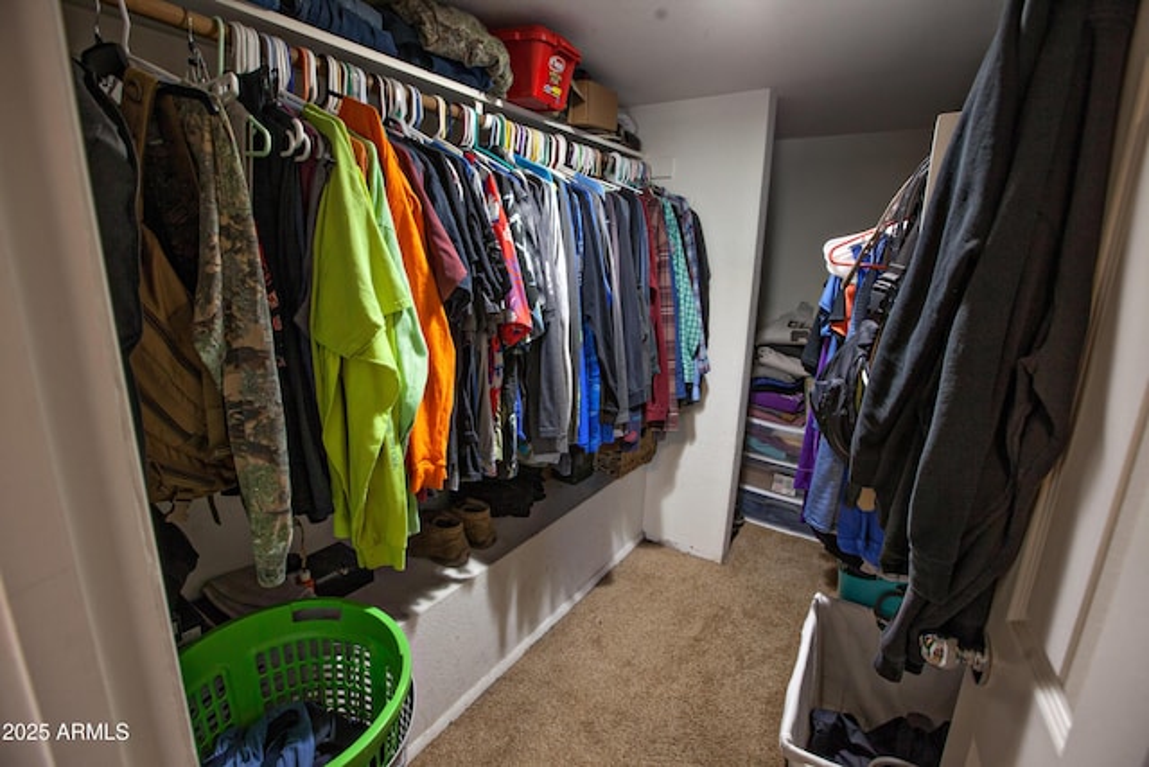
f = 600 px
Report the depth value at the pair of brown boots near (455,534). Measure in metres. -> ~1.82 metres
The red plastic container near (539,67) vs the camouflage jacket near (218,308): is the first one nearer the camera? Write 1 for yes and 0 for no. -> 0
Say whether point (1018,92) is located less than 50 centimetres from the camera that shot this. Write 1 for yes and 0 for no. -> 0
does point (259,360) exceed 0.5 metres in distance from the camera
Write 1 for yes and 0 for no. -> 1
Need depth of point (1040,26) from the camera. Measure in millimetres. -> ~872 millimetres
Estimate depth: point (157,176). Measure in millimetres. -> ~1080 millimetres
